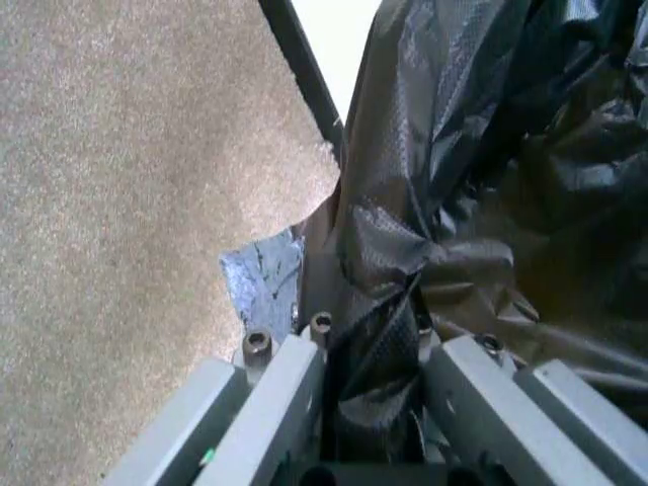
> For this image, determine the depth of the spot at (423, 380). (Unit: inches) Number only.
3.7
> What's the 3D distance the spot at (423, 380) to the spot at (103, 431) in inches? Number only.
16.8
> I'd like to know which is nearer the camera: the spot at (198, 188) or the spot at (48, 186).
spot at (48, 186)
> Which is closest to the camera between the spot at (185, 332) and the spot at (41, 319)?
spot at (41, 319)
> Give me the range from the camera to the spot at (103, 431). (Unit: inches) Number only.
15.0
